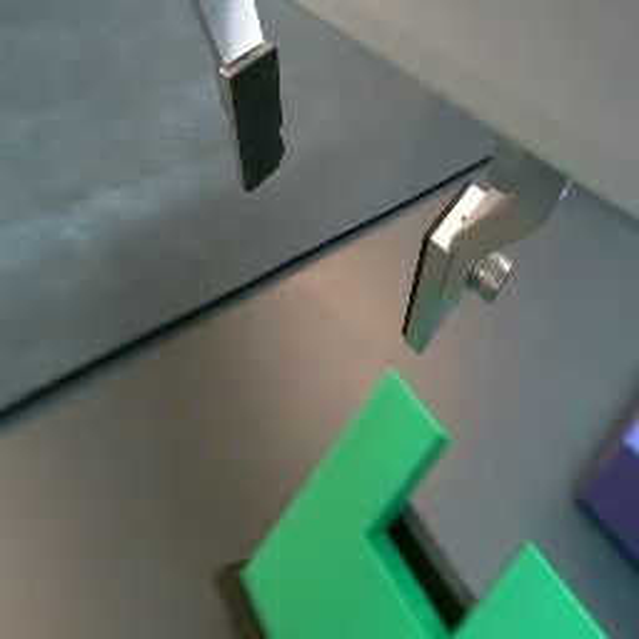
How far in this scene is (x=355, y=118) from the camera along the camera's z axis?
1.239ft

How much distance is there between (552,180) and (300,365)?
0.219 metres

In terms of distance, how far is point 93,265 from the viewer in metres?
0.265

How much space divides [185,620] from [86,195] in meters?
0.212

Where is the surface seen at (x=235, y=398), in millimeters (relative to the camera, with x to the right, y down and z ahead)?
(-52, 40, 265)

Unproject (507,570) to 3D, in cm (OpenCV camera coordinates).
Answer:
(6.8, 6.6, 13.4)

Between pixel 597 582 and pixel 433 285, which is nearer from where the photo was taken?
pixel 433 285

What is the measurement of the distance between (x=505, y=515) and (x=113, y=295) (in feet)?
0.915

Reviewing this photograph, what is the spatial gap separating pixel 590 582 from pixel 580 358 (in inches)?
5.66

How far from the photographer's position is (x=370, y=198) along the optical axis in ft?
1.252

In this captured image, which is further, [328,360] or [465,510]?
[328,360]

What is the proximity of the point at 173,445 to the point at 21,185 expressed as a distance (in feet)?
0.523

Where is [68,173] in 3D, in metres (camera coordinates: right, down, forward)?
(-0.165, -0.074, 0.261)

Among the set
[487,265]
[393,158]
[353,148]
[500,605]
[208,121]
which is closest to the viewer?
[487,265]

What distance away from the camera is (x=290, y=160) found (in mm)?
341

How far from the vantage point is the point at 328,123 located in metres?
0.362

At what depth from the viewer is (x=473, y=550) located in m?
0.224

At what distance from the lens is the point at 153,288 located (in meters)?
0.282

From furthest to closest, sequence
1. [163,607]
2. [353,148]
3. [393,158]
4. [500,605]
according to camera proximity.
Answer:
[393,158] > [353,148] > [163,607] > [500,605]

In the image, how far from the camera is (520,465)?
258mm

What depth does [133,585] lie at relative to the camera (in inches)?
7.83

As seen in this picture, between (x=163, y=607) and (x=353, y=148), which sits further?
(x=353, y=148)

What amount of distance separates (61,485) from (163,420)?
0.061 m
